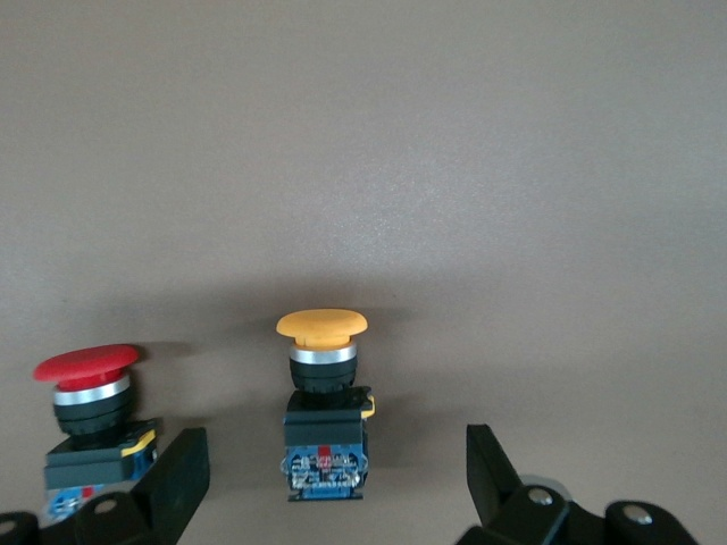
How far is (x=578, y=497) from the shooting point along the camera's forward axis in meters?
0.220

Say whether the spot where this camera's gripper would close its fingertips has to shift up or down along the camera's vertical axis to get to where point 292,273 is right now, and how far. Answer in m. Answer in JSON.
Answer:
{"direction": "up", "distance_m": 0.060}

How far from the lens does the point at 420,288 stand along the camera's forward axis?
0.701 feet

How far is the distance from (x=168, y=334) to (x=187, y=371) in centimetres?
2.0

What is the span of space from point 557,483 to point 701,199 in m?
0.158

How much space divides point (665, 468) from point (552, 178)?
6.18 inches

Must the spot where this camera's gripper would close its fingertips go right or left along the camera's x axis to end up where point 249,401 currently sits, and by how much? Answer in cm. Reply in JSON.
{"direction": "left", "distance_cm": 4.6}

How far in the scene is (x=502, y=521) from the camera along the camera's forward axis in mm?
94

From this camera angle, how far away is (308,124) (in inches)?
8.20

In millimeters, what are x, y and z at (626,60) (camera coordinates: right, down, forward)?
(126, -103, 210)

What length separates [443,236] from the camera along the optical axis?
212mm

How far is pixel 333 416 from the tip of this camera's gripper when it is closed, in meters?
0.028

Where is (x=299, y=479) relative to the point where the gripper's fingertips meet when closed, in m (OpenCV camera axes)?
(-0.018, 0.030, 0.028)

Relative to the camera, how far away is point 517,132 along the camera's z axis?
21.1 centimetres

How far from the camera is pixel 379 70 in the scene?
0.682 feet

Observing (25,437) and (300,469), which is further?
(25,437)

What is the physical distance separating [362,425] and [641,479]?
0.147m

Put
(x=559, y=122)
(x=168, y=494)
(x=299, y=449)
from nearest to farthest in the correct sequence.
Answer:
(x=168, y=494) < (x=299, y=449) < (x=559, y=122)

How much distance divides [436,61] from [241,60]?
9.2 cm

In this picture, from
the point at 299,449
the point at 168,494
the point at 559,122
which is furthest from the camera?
the point at 559,122

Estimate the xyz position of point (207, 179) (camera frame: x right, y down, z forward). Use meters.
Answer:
(-0.076, -0.045, 0.209)

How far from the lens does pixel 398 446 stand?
218 mm

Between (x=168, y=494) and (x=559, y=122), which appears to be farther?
(x=559, y=122)

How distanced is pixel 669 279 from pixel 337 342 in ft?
0.546

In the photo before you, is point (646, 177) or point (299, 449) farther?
point (646, 177)

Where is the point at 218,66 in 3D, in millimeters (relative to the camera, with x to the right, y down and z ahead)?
(-70, -98, 206)

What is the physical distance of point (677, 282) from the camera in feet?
0.708
